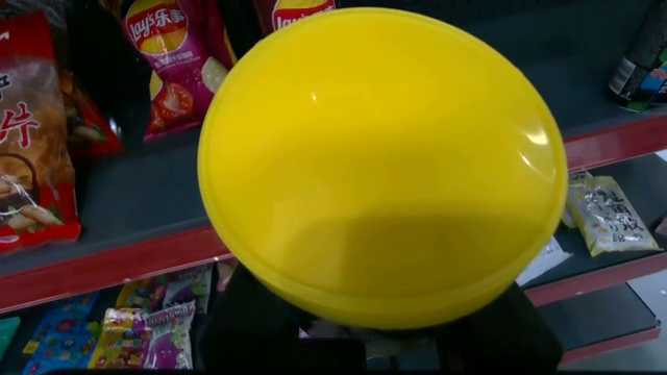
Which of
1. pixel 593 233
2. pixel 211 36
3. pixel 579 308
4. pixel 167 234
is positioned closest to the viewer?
pixel 167 234

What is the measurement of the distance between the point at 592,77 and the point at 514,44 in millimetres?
123

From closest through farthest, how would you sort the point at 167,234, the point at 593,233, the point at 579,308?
the point at 167,234, the point at 593,233, the point at 579,308

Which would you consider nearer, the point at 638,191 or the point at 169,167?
the point at 169,167

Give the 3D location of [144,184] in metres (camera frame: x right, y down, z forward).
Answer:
(-0.223, -0.011, 0.392)

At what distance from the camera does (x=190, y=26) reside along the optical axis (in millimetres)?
406

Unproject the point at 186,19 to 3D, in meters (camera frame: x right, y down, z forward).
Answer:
(-0.179, -0.212, 0.403)

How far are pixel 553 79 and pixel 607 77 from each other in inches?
2.18

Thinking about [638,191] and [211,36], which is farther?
[638,191]

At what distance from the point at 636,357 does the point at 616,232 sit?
61.8cm

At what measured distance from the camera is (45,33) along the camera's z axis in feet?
1.27

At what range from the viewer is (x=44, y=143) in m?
0.37

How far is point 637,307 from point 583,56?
97.3 centimetres

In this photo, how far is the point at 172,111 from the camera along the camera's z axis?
0.43 m

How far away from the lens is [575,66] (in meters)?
0.42

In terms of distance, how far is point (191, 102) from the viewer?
1.391 ft

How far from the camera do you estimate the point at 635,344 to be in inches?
39.71

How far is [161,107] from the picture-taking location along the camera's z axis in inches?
16.81

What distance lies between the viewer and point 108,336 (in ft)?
2.33

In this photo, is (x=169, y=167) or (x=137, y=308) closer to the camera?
(x=169, y=167)

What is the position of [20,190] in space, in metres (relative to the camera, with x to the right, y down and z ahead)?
(-0.324, -0.005, 0.343)

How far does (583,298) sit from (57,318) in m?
1.41

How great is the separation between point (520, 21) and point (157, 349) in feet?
2.89
